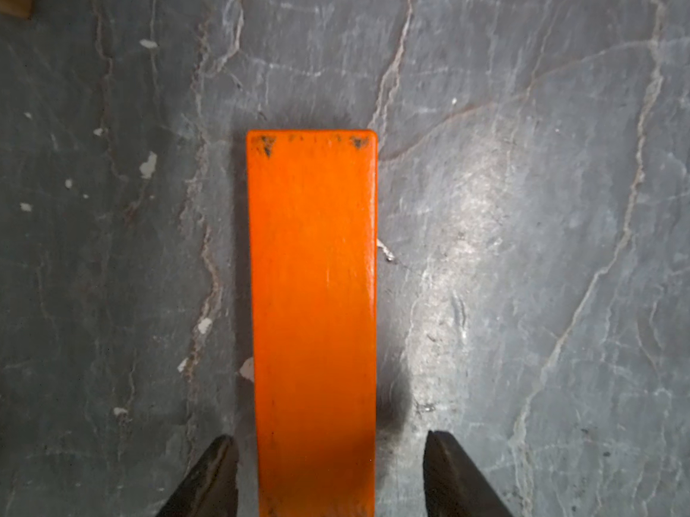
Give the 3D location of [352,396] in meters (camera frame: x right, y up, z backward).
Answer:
(0.002, -0.030, -0.094)

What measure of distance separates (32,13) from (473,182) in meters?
0.111

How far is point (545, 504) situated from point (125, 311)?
5.08 inches

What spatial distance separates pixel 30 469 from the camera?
0.106 metres

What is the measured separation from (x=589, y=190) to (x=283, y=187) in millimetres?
80

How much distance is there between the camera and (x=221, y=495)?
0.084m

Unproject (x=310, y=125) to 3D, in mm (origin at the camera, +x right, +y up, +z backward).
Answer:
(-9, 31, -97)

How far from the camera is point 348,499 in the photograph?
0.099m

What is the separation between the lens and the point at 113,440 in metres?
0.106

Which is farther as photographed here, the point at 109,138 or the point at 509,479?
the point at 509,479

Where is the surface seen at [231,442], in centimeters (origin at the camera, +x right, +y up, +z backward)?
(-2.6, -3.9, -9.1)

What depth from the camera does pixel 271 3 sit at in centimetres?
9.1

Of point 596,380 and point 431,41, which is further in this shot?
point 596,380

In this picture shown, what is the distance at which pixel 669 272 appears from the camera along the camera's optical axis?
0.112 m

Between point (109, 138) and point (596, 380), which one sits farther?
point (596, 380)

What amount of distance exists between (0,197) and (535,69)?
13.5 centimetres

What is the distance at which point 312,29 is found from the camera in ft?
0.305

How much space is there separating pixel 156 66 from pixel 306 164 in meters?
0.044

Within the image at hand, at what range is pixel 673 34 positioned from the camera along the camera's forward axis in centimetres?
10.1

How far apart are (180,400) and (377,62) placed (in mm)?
96

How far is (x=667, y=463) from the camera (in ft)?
0.403
